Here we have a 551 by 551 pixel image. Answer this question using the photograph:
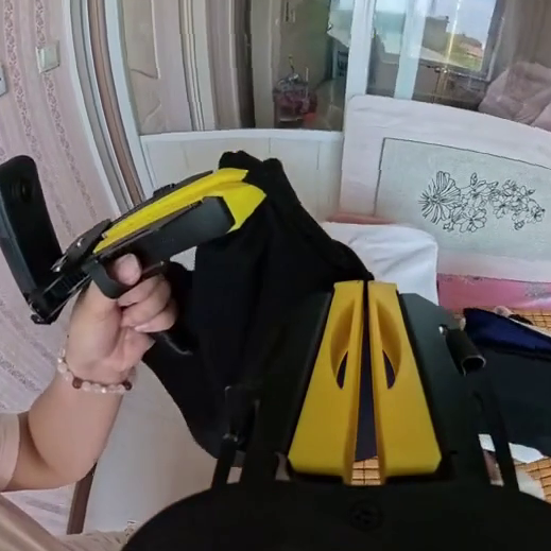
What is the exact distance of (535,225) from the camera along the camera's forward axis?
0.84m

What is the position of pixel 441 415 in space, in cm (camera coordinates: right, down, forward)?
(3.7, 3.4, 5.8)

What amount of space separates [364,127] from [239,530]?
42.90 inches

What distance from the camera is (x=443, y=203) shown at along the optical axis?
0.97 metres

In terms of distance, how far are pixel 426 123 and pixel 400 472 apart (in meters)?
1.07

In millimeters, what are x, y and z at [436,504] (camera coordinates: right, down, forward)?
(26, 42, 38)

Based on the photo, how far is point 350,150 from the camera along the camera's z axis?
0.99 metres

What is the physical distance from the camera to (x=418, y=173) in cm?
94.7

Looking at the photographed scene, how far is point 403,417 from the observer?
0.204 ft

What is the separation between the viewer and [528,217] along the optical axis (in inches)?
33.23

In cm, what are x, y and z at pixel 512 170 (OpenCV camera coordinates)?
(81.8, -39.7, 78.9)

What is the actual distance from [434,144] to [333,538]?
1.11 m

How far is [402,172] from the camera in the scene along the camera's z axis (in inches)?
38.12

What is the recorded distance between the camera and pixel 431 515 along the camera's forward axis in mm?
37

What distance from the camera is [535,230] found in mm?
856

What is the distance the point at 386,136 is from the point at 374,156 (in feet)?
0.28
